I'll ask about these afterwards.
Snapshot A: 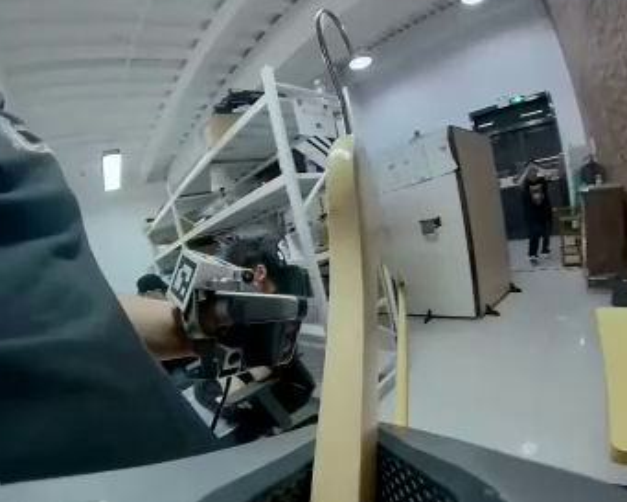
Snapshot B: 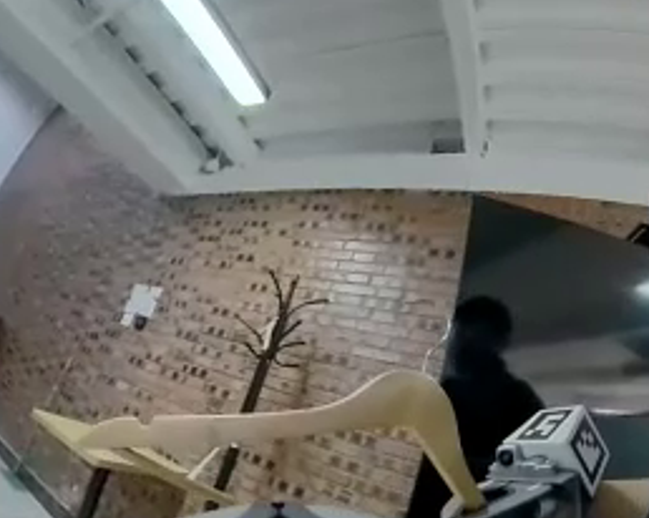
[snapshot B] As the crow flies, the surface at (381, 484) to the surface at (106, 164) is 12.9 feet.
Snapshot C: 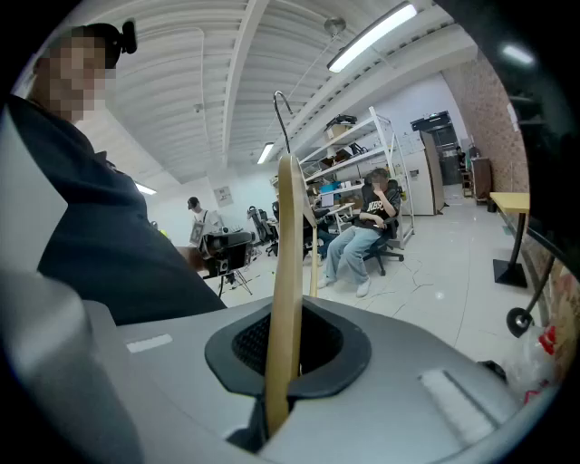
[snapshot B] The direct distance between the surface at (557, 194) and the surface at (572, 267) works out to 3.9 feet.
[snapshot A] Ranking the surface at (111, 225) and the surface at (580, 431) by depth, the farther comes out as the surface at (111, 225).
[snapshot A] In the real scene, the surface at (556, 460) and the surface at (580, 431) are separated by 0.8 feet, point to point.
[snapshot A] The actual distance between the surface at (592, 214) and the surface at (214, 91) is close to 13.3 feet.
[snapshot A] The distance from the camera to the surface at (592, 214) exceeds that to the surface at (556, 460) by 4.0 feet.
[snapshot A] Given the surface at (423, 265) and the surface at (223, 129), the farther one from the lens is the surface at (423, 265).
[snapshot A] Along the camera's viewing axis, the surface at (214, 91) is 9.2 feet out.
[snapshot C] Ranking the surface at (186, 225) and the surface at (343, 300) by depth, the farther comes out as the surface at (186, 225).
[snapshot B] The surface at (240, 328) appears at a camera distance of 6.4 feet.
